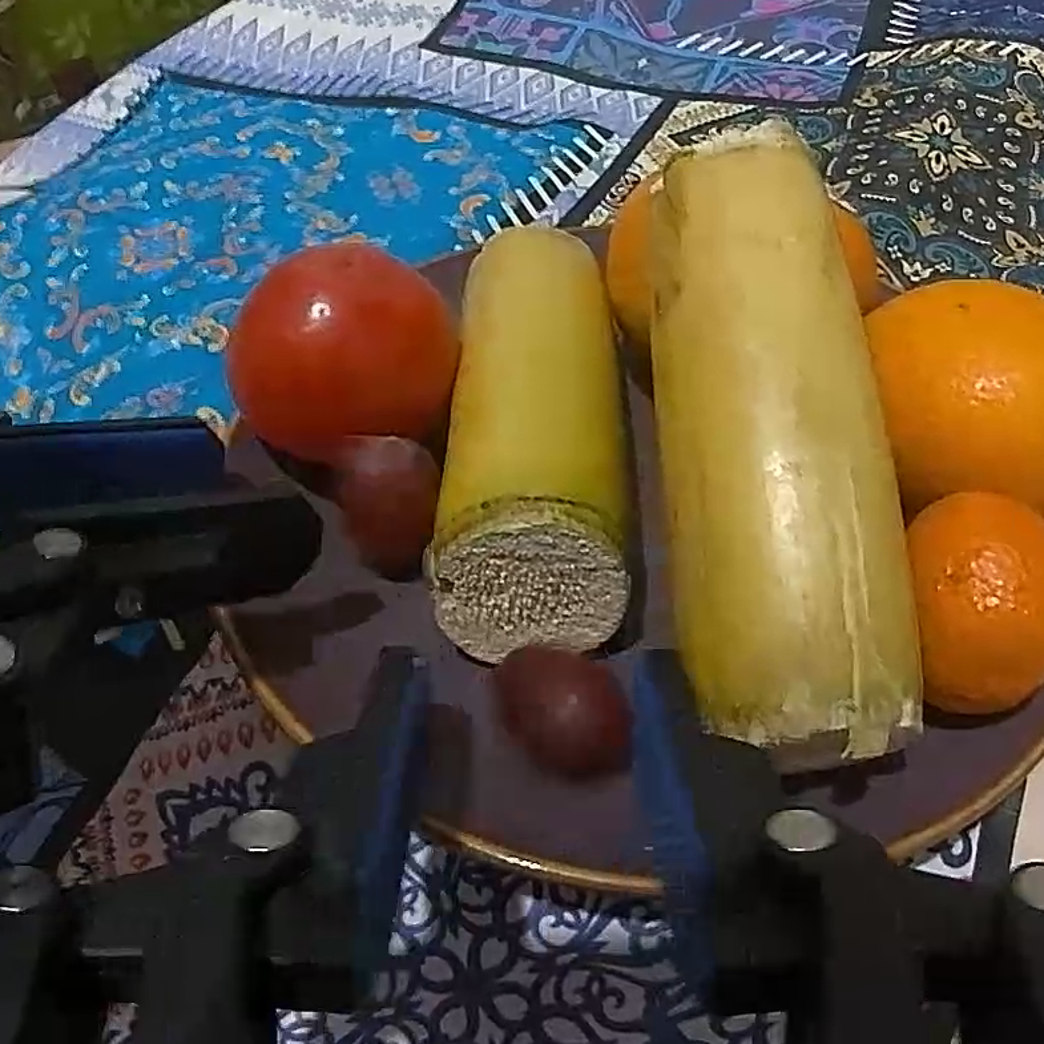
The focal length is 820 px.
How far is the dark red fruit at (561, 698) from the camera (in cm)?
12.5
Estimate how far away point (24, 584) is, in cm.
8.3
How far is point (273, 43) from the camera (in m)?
0.378
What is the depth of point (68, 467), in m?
0.135
